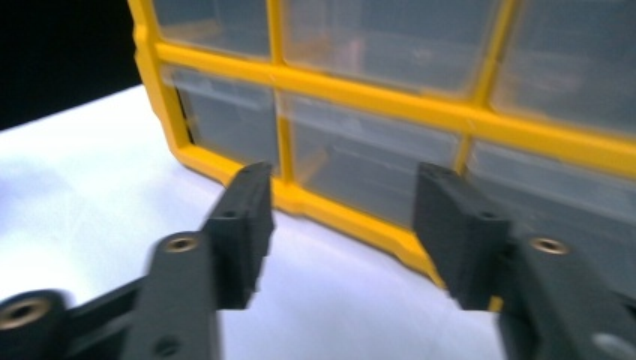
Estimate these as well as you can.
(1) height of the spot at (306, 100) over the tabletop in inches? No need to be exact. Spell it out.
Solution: Four inches.
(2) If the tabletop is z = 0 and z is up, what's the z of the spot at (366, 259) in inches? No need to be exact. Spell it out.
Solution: Zero inches.
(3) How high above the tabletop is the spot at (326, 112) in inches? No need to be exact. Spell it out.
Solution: Four inches.
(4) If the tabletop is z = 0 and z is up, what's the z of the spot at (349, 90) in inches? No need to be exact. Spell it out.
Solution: Five inches.
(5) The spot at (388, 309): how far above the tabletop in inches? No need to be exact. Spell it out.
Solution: Zero inches.
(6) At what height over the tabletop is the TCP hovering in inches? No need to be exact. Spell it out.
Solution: Five inches.
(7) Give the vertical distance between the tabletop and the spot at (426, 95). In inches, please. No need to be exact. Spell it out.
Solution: Five inches.
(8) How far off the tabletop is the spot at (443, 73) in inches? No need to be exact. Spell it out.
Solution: Five inches.
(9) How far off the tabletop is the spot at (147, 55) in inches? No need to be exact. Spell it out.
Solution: Four inches.
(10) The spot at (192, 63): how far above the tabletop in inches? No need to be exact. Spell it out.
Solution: Four inches.
